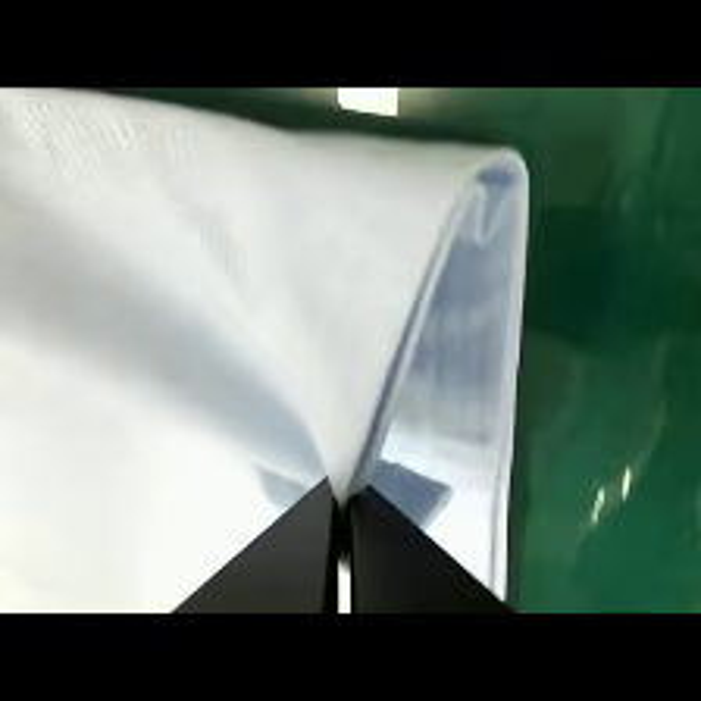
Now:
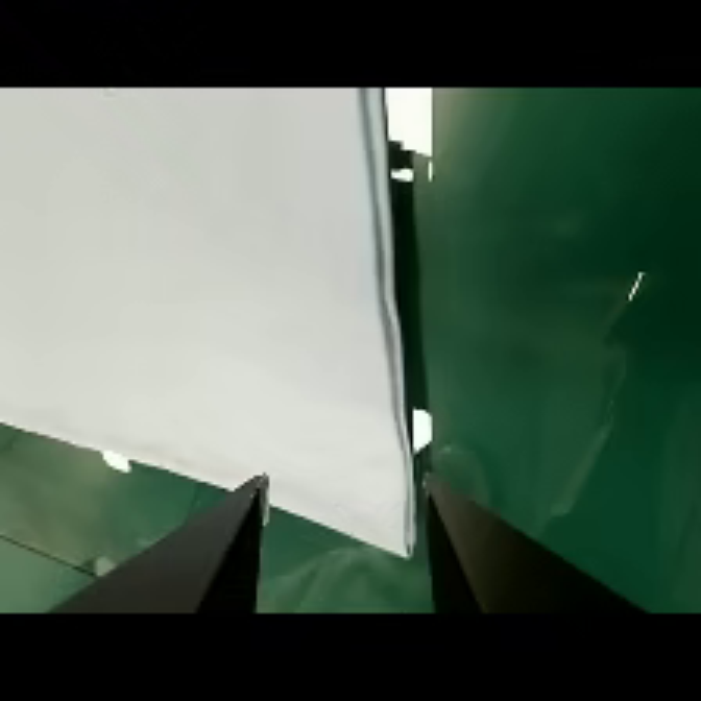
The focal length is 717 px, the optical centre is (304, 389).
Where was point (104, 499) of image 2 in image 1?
out of view
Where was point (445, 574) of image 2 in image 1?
on the gripper
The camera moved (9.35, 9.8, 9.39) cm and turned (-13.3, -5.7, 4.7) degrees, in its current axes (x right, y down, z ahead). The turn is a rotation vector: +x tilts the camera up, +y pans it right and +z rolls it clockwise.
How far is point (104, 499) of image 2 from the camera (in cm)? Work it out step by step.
Same point in image 1: out of view, so can't triangulate
Depth by eye ≈ 36.6 cm
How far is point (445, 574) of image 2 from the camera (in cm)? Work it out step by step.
Same point in image 1: it moves with the camera, so can't triangulate
Depth by eye ≈ 14.4 cm
